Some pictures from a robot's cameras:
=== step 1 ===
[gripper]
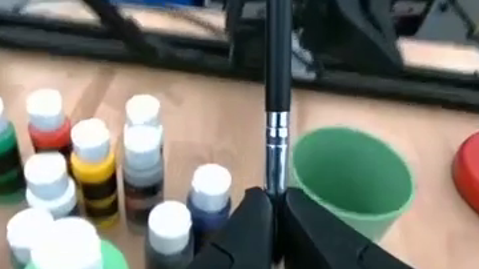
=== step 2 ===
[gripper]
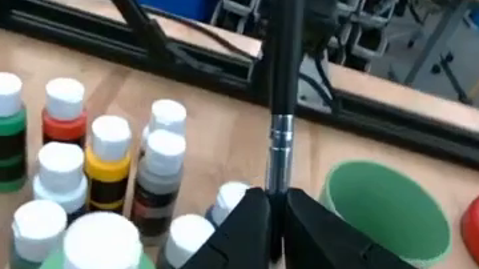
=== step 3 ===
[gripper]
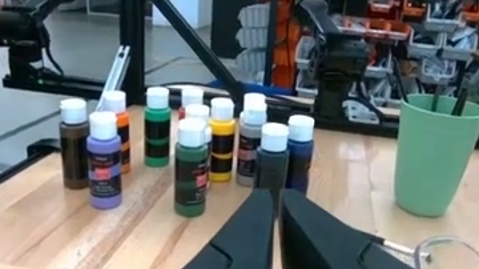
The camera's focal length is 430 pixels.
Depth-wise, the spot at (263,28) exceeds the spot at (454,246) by 2.269 metres.
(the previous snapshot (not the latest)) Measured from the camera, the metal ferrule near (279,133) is 0.103 metres away.
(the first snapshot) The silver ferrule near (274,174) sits 0.104 metres from the camera.
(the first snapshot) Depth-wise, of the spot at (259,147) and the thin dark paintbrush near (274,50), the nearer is the thin dark paintbrush near (274,50).
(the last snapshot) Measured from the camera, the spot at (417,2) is 2.107 metres away.
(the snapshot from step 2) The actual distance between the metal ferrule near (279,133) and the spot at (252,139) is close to 0.389 metres.
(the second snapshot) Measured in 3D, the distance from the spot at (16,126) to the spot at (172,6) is 1.846 metres.
